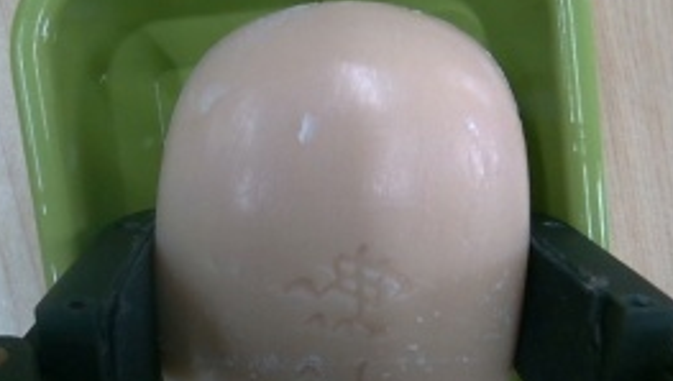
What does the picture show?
A smooth, rounded beige object with a stamped mark, like a bar of soap, sits between black gripper jaws over a green dish.
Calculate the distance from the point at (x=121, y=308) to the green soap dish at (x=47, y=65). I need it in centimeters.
4.3
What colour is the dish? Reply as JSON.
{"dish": "green"}
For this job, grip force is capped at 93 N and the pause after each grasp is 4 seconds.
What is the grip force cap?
The grip force is capped at 93 N.
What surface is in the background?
Light wood-look surface
